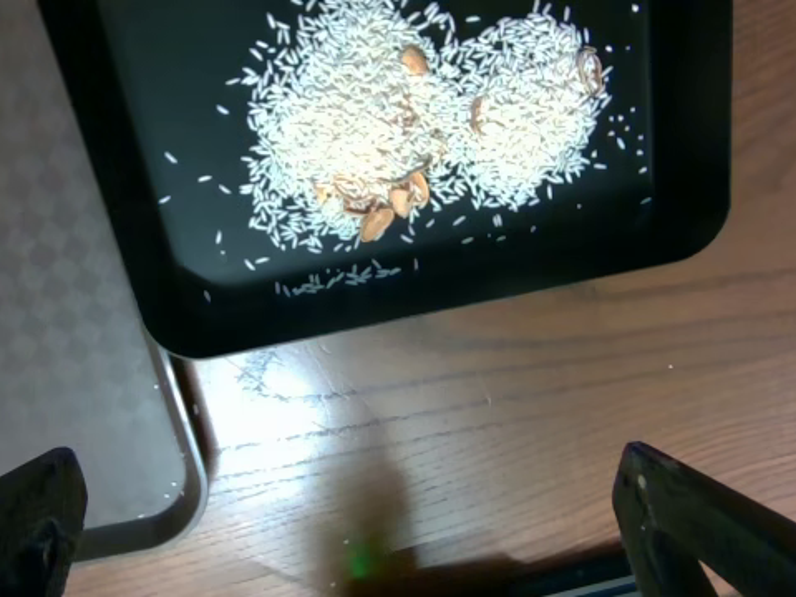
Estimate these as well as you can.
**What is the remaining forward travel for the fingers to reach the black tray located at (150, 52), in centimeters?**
19.8

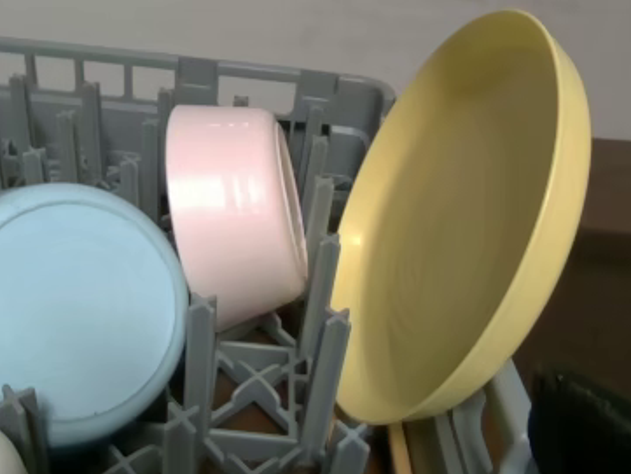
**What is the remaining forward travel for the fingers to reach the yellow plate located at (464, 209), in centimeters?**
15.7

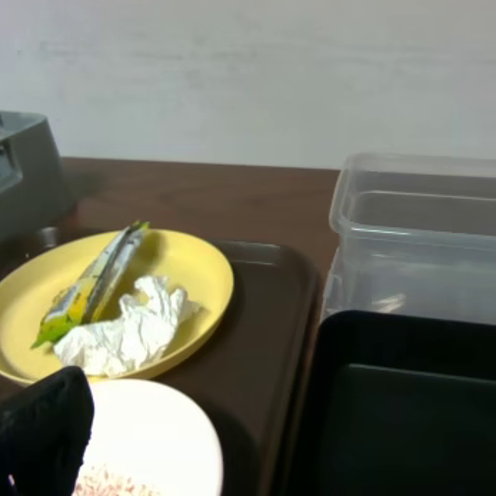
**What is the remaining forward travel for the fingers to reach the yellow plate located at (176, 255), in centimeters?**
30.1

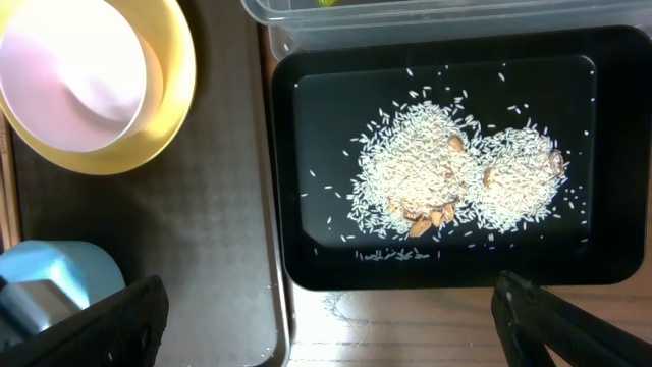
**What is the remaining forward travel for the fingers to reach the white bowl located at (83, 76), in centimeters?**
23.0

